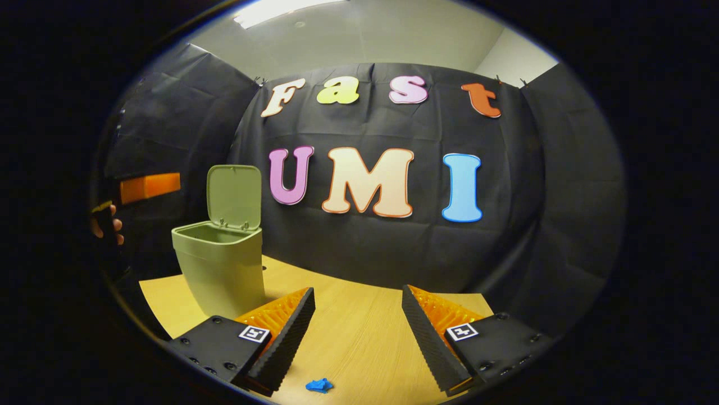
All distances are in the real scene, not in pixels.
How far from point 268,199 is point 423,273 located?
83.4 cm

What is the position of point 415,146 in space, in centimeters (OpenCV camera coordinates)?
(23.1, -28.3, 67.2)

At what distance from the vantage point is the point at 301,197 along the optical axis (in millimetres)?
789

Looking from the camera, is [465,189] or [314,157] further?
[314,157]

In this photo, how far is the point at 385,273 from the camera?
0.69m

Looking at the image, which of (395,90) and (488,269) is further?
(395,90)

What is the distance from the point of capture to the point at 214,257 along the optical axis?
257 millimetres

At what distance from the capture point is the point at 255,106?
35.42 inches

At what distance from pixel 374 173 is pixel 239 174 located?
0.50 meters

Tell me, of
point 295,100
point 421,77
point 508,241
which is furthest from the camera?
point 295,100

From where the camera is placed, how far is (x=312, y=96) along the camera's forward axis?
2.637 ft

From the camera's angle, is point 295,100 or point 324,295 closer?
point 324,295

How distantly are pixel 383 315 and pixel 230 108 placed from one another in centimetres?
146.5

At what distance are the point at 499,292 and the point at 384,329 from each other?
58.7 centimetres

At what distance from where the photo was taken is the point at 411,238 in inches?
26.13

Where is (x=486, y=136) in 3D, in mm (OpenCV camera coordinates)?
(563, -356, 587)

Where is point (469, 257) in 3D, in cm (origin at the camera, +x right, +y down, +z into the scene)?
(44.1, 22.9, 59.4)

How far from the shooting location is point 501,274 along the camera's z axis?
1.793ft

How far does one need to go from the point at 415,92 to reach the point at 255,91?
1.10 metres

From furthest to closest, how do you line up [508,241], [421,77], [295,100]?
1. [295,100]
2. [421,77]
3. [508,241]

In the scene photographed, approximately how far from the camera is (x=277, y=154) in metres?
0.83

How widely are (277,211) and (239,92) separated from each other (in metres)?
0.98

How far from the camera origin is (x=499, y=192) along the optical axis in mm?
567
